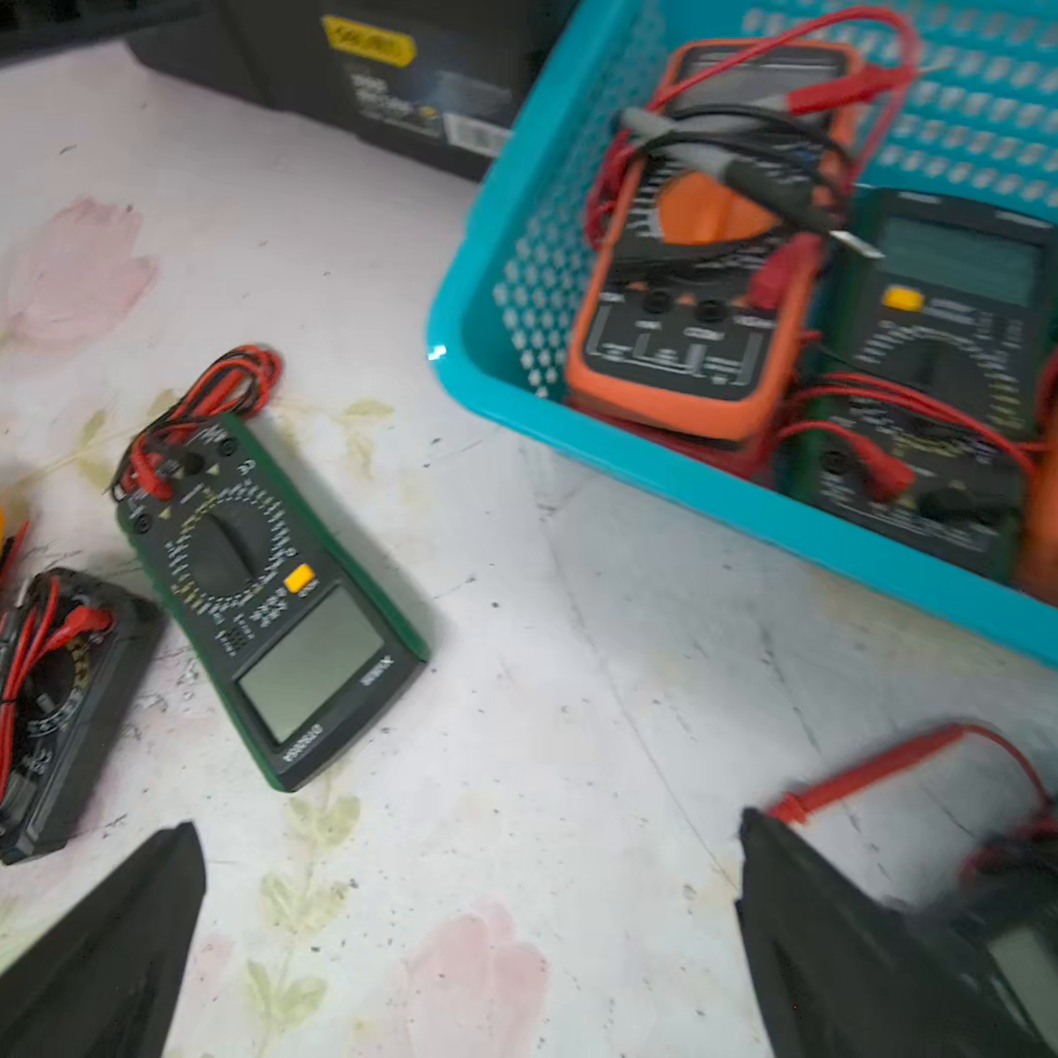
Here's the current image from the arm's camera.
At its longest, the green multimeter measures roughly 0.155 metres.
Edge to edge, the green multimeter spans 0.080 metres.
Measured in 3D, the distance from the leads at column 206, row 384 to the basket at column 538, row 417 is 0.226 metres.
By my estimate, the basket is 0.195 metres from the camera.
